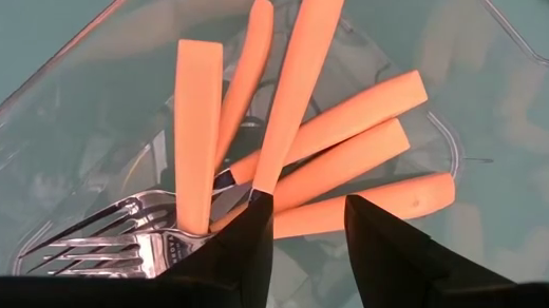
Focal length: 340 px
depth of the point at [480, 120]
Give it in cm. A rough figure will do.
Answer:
20 cm from the camera.
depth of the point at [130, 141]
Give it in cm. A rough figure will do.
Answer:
18 cm from the camera.
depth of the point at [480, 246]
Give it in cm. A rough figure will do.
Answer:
20 cm from the camera.
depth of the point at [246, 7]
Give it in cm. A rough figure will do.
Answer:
18 cm from the camera.
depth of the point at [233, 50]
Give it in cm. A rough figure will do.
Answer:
18 cm from the camera.
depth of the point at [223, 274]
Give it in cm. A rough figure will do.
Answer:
6 cm from the camera.
